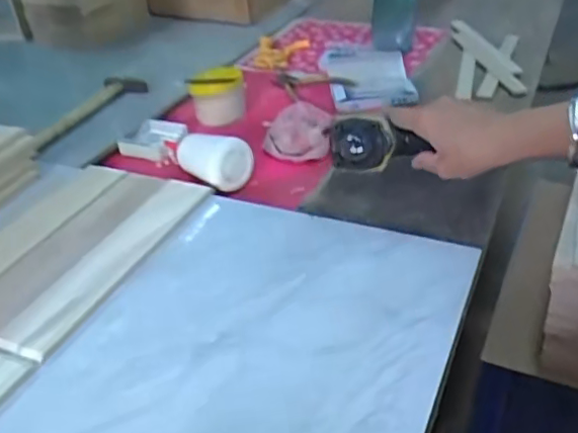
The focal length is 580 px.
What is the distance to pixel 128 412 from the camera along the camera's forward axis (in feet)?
1.466

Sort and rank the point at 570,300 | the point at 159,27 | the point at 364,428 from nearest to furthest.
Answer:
1. the point at 364,428
2. the point at 570,300
3. the point at 159,27

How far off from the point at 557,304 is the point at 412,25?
66.7 centimetres

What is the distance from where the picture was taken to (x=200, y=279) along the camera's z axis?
1.834 feet

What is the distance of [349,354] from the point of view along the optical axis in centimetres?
47.1

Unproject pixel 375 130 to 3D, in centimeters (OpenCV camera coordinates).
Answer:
(8.7, -8.7, 58.5)

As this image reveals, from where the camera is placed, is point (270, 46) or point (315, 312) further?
point (270, 46)

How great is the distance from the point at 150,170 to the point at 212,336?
0.396 meters

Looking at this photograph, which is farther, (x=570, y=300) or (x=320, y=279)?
(x=570, y=300)

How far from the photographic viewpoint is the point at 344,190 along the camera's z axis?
2.253 feet

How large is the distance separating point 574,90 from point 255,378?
2.544 m

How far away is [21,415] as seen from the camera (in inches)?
17.56

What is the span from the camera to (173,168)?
820 mm

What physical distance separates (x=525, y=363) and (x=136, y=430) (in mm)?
555

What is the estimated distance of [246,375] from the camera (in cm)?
46.5

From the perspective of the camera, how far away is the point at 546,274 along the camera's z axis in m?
0.906

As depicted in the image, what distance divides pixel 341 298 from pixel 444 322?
0.307ft

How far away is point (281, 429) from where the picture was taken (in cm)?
42.1

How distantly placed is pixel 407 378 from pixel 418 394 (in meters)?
0.016

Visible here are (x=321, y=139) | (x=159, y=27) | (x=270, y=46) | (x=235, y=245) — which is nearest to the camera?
(x=235, y=245)

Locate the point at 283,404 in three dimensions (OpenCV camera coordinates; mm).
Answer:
(-4, 141, 438)

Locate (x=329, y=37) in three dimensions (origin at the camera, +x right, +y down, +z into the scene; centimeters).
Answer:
(8.2, -36.2, 118.0)

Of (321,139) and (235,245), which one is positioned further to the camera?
(321,139)
